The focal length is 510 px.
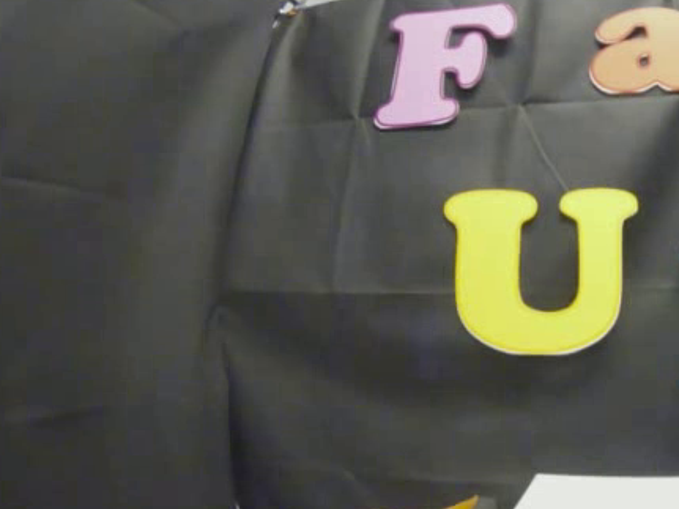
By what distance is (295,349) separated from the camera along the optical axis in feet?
3.236

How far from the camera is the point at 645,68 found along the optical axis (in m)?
0.835

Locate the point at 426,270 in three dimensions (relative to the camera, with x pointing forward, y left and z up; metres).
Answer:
(0.919, -0.160, -0.033)

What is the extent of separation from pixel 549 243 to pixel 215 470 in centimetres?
84.8

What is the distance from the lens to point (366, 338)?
0.937m

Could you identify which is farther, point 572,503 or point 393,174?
point 393,174

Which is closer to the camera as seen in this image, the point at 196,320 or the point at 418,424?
the point at 418,424

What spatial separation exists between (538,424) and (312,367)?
441 millimetres

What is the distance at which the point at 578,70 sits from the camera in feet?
2.989

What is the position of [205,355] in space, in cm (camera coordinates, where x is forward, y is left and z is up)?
(100.3, 29.3, -21.5)

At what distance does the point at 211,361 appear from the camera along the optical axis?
1008mm

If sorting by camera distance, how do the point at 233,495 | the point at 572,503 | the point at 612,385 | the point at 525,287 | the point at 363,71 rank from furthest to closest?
the point at 363,71, the point at 233,495, the point at 525,287, the point at 612,385, the point at 572,503

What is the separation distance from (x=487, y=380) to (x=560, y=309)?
0.193 metres

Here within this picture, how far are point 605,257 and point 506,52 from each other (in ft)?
1.891

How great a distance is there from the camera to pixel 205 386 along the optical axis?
38.69 inches

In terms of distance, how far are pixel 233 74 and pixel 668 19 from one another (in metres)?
1.010

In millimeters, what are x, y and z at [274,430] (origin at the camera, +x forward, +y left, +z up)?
(978, 162, -384)

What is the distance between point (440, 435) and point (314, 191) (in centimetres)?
59.5

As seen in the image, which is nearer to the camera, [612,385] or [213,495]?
[612,385]

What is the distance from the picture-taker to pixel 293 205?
106.4 cm

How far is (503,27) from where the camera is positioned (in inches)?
40.20

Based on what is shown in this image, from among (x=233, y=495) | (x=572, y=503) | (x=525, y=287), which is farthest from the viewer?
(x=233, y=495)

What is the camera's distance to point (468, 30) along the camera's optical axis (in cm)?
106.2
